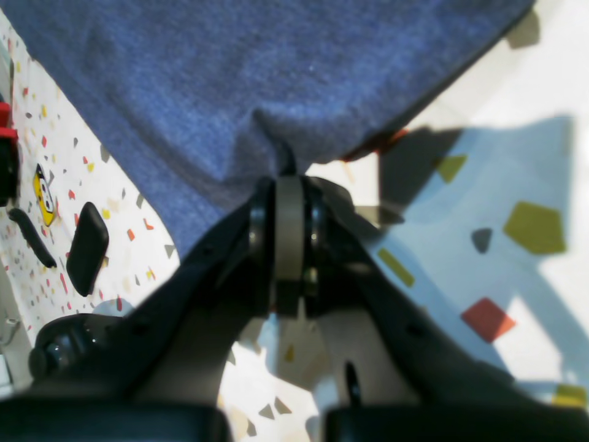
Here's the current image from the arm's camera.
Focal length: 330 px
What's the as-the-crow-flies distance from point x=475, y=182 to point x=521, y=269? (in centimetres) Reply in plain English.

As the crow flies, point x=475, y=182 to point x=521, y=269 is 2.8 cm.

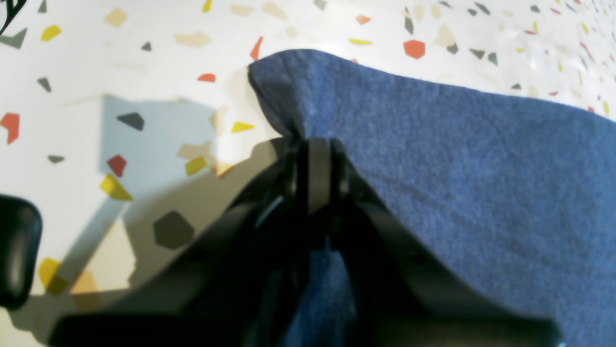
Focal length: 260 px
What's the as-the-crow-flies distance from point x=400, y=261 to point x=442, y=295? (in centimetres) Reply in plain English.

As the crow flies, point x=400, y=261 to point x=442, y=295 is 1.1 cm.

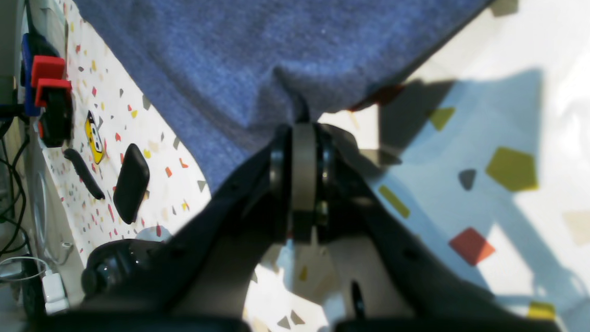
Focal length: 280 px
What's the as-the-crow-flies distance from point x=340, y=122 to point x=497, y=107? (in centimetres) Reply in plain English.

As the crow flies, point x=340, y=122 to point x=497, y=107 is 5.4 cm.

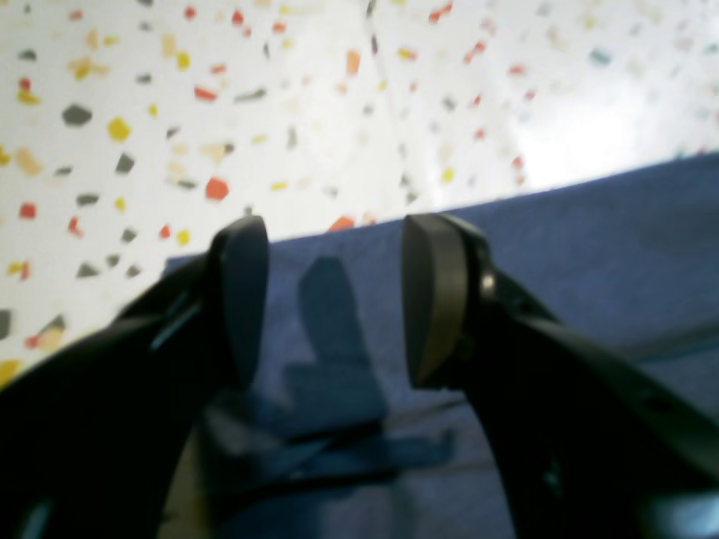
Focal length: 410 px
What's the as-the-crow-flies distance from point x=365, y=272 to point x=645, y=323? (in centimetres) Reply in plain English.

As the crow flies, point x=365, y=272 to point x=645, y=323 is 13.3 cm.

